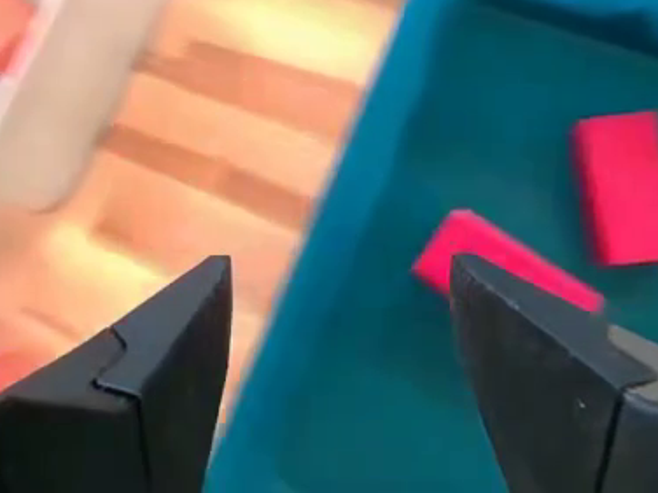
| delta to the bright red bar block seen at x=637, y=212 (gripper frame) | 0.127 m right, 0.035 m down and 0.110 m forward. |
